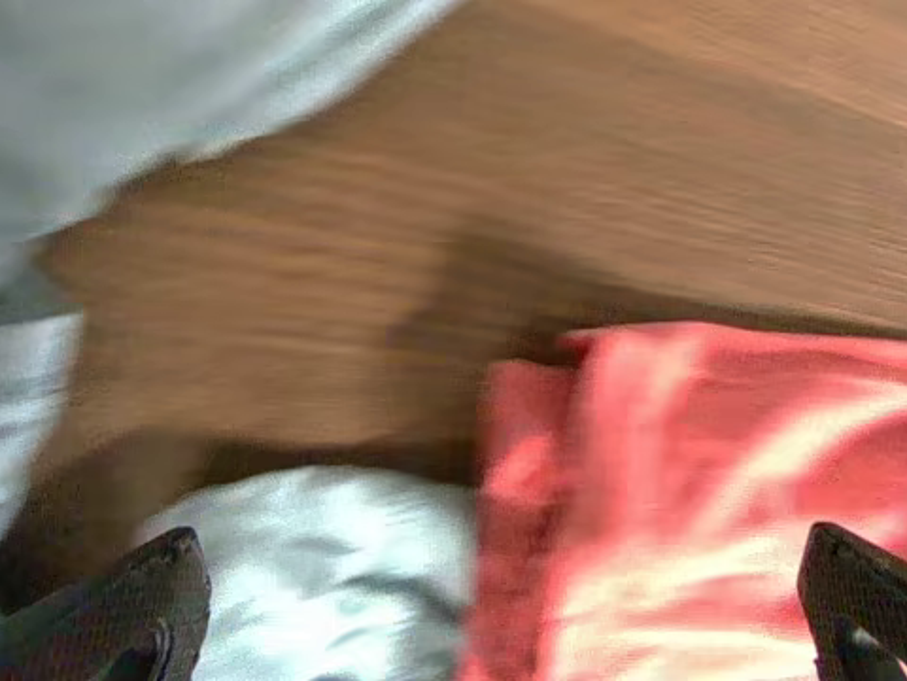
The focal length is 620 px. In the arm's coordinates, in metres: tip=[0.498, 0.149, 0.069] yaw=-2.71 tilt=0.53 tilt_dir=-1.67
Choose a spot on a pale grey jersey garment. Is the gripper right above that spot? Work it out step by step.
Pale grey jersey garment: pixel (341, 545)
Spot straight below the gripper: (423, 462)
Gap right in the picture ≈ -0.022 m
Gap up in the picture ≈ -0.019 m
Picture right, in the arm's axes = (cos(yaw), sin(yaw)) = (cos(-2.71), sin(-2.71)) = (-0.908, -0.418)
Picture up, in the arm's axes = (-sin(yaw), cos(yaw)) = (0.418, -0.908)
Move = gap right × picture right + gap up × picture up = -0.022 × (-0.908, -0.418) + (-0.019) × (0.418, -0.908) = (0.012, 0.026) m
Target = tip + move = (0.498, 0.149) + (0.012, 0.026) = (0.510, 0.175) m
Length of the move = √(0.012² + 0.026²) = 0.029 m
Lined up (within 0.02 m)? 0.029 ≥ 0.02, so no
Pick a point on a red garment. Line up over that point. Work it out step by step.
Red garment: pixel (718, 436)
Spot straight below the gripper: (423, 462)
Gap right in the picture ≈ 0.076 m
Gap up in the picture ≈ 0.009 m
Picture right, in the arm's axes = (cos(yaw), sin(yaw)) = (cos(-2.71), sin(-2.71)) = (-0.908, -0.418)
Picture up, in the arm's axes = (-sin(yaw), cos(yaw)) = (0.418, -0.908)
Move = gap right × picture right + gap up × picture up = 0.076 × (-0.908, -0.418) + 0.009 × (0.418, -0.908) = (-0.065, -0.040) m
Target = tip + move = (0.498, 0.149) + (-0.065, -0.040) = (0.433, 0.109) m
Length of the move = √((-0.065)² + (-0.040)²) = 0.076 m
Already lined up (within 0.02 m)? 0.076 ≥ 0.02, so no
